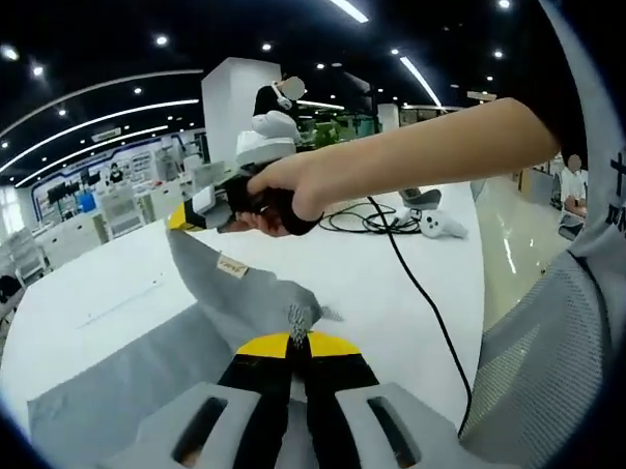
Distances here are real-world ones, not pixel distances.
| distance from the spot at column 415, row 227 to the spot at column 217, row 79 | 4.000 m |
| depth to the spot at column 420, row 386 | 0.185 m |
| the spot at column 390, row 201 distance from lens | 0.816 m |
| the spot at column 217, row 79/the spot at column 432, row 295 farther from lens | The spot at column 217, row 79 |
| greater camera distance (the spot at column 415, row 227, the spot at column 397, row 310) | The spot at column 415, row 227 |
| the spot at column 202, row 181 depth estimate | 2.516 m |
| estimated 3D distance, the spot at column 202, row 181 to the spot at column 420, row 386 | 2.920 m |
